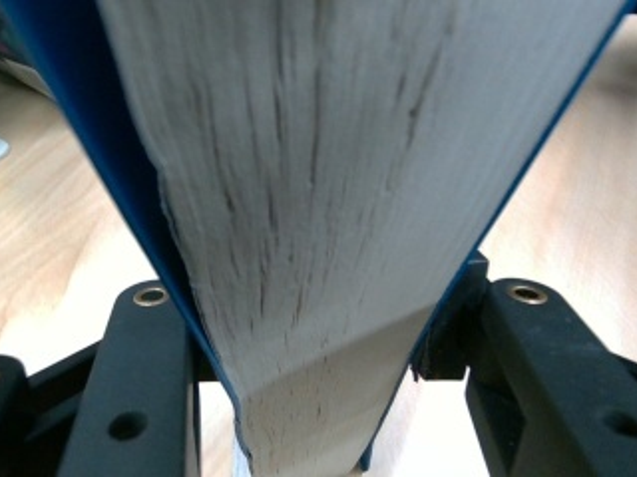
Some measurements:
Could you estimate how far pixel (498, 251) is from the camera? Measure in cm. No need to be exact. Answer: 21 cm.
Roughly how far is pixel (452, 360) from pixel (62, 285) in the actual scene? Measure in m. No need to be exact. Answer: 0.18 m.
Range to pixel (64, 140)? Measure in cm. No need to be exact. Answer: 26 cm.
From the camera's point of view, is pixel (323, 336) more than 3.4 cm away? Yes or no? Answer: Yes.
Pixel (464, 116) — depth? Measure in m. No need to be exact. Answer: 0.04 m.
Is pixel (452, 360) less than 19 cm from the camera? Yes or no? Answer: Yes.
